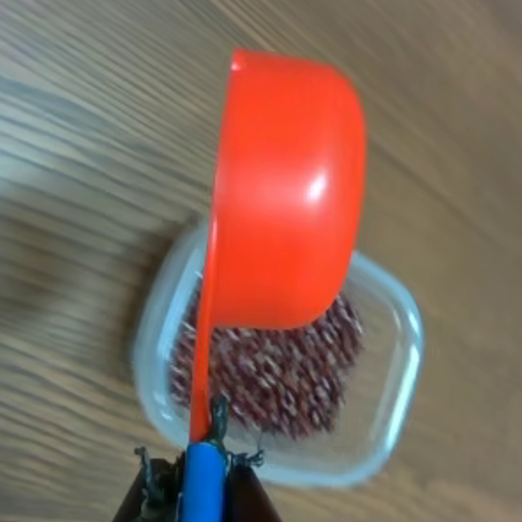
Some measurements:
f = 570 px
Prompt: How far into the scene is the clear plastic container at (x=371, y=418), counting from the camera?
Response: about 12.6 inches

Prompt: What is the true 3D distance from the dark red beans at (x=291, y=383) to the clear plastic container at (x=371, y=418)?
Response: about 1.9 inches

